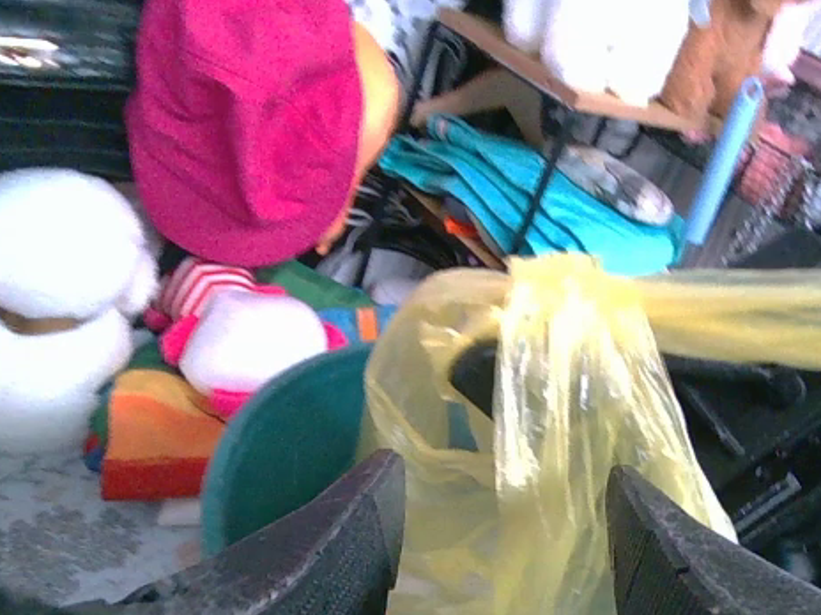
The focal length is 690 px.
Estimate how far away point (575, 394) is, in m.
0.159
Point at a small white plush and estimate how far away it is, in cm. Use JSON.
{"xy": [48, 255], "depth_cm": 45.2}
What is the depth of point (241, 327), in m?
0.581
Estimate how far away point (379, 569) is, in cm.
12.6
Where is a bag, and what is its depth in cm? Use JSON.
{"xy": [38, 34], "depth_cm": 43.3}
